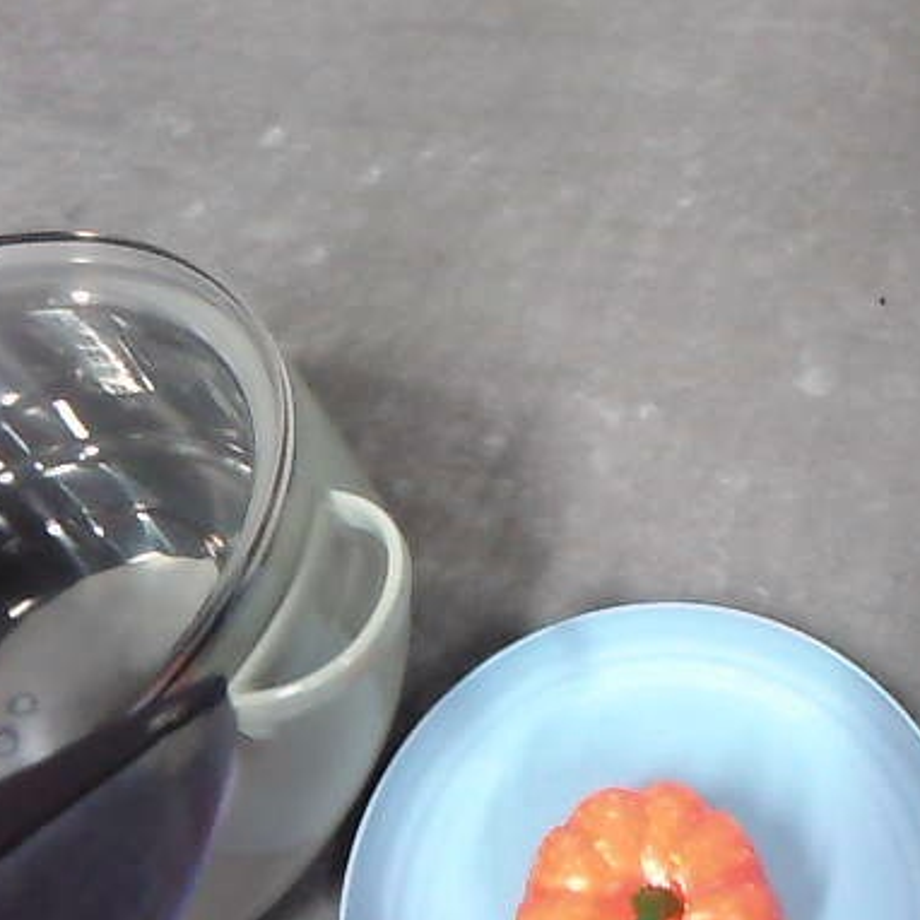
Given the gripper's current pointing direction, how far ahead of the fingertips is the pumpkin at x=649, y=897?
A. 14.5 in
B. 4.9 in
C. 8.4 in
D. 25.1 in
B
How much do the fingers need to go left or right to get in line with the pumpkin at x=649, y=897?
right by 0.3 in
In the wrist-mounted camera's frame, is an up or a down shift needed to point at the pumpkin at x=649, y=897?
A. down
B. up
A
